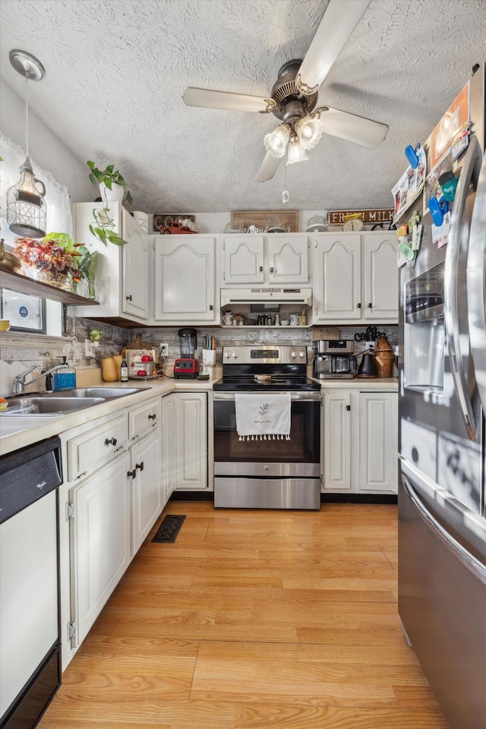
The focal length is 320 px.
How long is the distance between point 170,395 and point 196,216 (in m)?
1.79

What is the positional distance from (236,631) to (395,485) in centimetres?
160

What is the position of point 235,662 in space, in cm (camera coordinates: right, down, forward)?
(-3, 108, 116)

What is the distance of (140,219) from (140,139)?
650 millimetres

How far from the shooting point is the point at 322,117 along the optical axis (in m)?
1.54

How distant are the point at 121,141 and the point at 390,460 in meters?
2.83

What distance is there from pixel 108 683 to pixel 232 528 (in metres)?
1.05

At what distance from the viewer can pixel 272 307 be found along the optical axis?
2.94 metres

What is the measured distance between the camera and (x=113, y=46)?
1422 mm

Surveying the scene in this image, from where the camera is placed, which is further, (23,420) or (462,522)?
(23,420)

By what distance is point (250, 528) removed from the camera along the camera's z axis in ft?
6.77

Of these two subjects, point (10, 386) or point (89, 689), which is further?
point (10, 386)

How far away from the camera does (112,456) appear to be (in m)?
1.36

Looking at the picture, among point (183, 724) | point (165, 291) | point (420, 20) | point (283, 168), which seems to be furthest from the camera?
point (165, 291)

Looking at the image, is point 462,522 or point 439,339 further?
point 439,339

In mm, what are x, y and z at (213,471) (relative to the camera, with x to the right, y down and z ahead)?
(-218, 802, 2400)

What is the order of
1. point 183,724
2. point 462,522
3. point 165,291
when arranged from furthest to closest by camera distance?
point 165,291, point 183,724, point 462,522

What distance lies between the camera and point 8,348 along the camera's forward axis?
158 cm

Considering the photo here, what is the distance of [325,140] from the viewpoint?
202 cm

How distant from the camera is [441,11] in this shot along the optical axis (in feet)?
4.22

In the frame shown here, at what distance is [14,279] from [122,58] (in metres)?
1.13

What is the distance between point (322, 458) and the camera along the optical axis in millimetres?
2404

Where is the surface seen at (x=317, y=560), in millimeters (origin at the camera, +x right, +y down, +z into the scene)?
(403, 1058, 1734)
